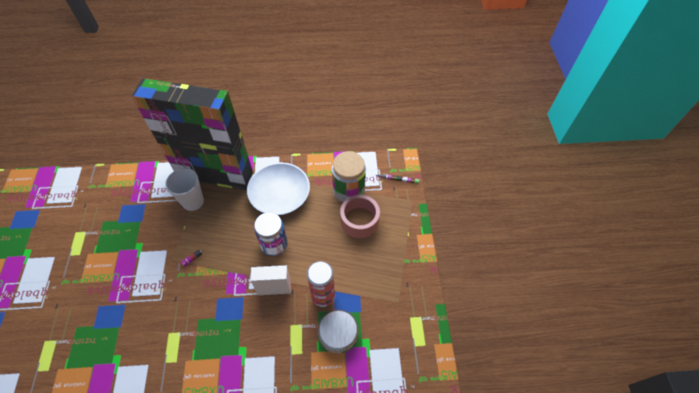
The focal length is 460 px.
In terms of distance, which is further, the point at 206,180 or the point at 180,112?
the point at 206,180

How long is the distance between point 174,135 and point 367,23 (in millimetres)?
2065

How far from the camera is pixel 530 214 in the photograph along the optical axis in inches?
82.09

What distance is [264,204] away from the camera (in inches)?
44.87

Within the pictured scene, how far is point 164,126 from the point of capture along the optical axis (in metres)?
1.002

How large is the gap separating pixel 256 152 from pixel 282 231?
52.27 inches

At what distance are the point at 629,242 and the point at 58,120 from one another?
9.315 ft

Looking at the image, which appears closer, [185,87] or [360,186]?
[185,87]

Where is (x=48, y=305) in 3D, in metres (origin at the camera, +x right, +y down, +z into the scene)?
(-0.667, 0.241, 1.013)

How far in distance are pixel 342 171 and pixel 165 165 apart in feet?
1.630

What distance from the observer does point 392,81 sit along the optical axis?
2.533 m

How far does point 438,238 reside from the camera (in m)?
2.020

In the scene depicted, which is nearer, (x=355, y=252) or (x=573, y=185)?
(x=355, y=252)

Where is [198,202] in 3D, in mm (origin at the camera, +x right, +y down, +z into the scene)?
(-371, 14, 1123)

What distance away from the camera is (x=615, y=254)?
1.978 meters

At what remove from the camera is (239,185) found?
1.155 m

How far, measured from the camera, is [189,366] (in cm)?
94.4
